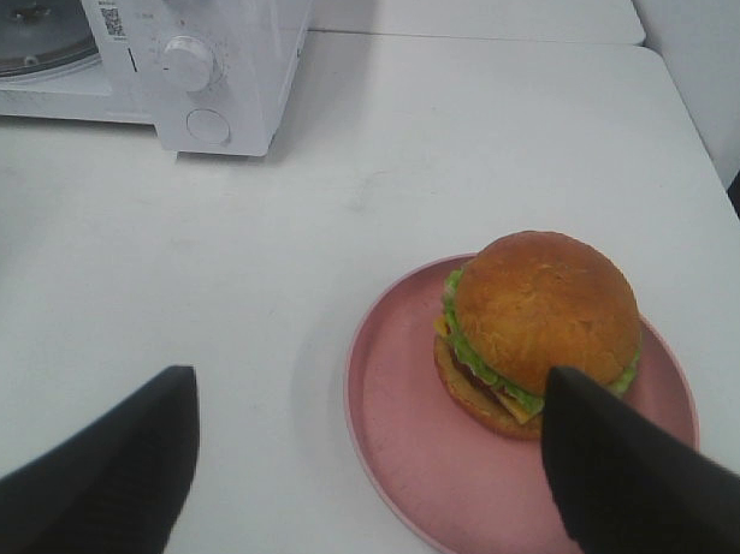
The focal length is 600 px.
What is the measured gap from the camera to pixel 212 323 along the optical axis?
0.426 metres

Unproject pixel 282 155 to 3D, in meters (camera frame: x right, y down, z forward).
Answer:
(-0.080, -0.111, 0.546)

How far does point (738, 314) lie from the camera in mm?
435

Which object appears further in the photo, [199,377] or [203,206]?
[203,206]

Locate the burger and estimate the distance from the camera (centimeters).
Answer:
[540,328], 28.8 centimeters

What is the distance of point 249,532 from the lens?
33.8 cm

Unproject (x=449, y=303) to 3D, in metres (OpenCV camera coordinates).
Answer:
(0.047, 0.016, 0.355)

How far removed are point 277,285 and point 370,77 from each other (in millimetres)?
293

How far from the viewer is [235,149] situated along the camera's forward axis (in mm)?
517

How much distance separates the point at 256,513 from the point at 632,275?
1.032 feet

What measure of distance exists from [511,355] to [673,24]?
0.532m

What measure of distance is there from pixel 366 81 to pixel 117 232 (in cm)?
29.8

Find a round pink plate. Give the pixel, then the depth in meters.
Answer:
[403,432], 0.367 meters

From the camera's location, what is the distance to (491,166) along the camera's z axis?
539 millimetres

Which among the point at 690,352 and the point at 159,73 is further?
the point at 159,73

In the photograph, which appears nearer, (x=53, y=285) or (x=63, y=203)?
(x=53, y=285)

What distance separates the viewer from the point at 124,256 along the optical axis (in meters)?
0.467

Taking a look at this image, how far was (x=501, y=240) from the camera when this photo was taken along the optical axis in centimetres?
32.9

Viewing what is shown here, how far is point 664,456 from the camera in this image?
0.087 metres
